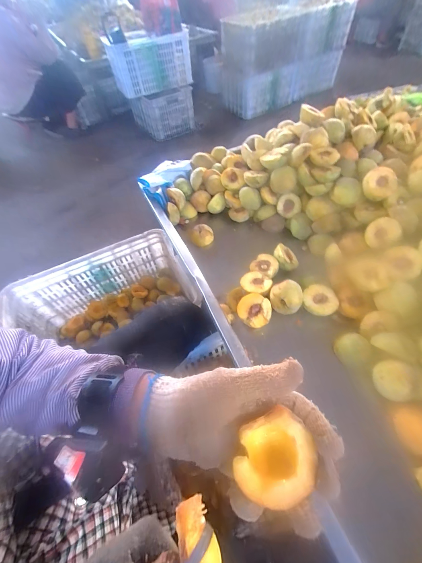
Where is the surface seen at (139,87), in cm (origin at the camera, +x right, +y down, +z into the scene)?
(-55.1, -149.4, 184.6)

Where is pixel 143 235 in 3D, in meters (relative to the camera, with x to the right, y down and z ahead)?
(-0.236, -0.161, 0.835)

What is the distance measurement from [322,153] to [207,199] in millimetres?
301

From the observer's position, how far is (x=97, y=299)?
0.889 m

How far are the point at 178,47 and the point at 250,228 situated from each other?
2197 millimetres

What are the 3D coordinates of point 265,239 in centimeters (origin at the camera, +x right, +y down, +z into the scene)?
(14.2, -11.0, 62.7)

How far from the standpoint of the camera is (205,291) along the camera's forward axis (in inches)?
18.09

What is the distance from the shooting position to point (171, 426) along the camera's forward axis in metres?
0.189

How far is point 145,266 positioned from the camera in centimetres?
93.7

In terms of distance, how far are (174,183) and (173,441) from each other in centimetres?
64.4

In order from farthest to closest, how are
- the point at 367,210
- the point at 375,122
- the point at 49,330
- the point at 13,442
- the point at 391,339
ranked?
the point at 49,330, the point at 375,122, the point at 367,210, the point at 391,339, the point at 13,442

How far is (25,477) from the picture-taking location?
264 mm

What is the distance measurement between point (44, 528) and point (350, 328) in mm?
491

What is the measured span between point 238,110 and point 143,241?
203.8 cm

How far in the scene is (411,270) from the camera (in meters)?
0.417

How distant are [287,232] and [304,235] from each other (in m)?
0.047

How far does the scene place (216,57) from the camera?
2043 millimetres

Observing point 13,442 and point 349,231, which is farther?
point 349,231

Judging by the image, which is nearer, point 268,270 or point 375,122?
point 268,270

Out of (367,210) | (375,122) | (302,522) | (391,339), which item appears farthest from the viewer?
(375,122)

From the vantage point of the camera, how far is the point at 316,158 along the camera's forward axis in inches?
21.63

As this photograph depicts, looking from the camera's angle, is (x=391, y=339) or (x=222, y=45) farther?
(x=222, y=45)

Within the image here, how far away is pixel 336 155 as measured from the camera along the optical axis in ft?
1.768
